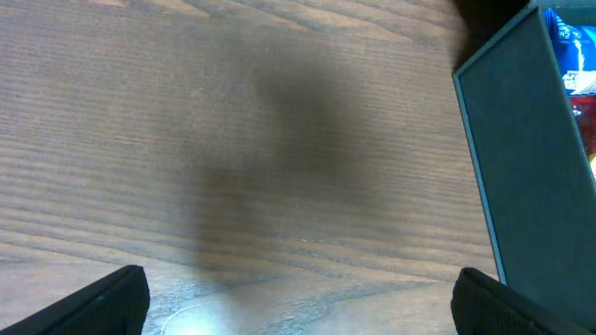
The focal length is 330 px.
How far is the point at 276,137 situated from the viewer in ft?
0.757

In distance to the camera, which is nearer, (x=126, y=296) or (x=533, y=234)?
(x=126, y=296)

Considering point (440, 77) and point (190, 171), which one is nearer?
point (190, 171)

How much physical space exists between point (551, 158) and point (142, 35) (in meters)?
0.273

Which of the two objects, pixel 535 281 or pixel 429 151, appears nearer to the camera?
pixel 535 281

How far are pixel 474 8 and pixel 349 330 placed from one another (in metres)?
0.275

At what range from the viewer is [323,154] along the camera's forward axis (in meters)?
0.232

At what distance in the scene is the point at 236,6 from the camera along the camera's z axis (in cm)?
25.2

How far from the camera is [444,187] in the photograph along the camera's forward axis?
9.36 inches

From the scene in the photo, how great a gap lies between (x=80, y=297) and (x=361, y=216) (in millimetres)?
178

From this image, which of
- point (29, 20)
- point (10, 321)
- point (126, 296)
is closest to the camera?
point (126, 296)

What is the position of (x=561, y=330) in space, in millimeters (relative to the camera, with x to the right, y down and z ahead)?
(48, 30, 60)

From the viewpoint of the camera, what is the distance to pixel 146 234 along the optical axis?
20.6 centimetres

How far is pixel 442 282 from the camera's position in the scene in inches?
8.73

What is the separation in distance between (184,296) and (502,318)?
17.7 cm

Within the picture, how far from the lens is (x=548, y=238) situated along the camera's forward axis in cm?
18.4

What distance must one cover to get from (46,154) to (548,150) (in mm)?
301

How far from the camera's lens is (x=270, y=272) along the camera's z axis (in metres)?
0.210

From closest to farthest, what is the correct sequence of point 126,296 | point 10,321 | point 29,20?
point 126,296 → point 10,321 → point 29,20

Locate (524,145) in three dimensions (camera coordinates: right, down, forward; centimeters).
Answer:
(13.7, -1.3, 19.8)

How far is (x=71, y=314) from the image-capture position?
67 mm

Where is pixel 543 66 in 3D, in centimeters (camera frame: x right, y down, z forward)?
(13.6, -5.6, 18.3)

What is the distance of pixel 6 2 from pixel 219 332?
0.878ft
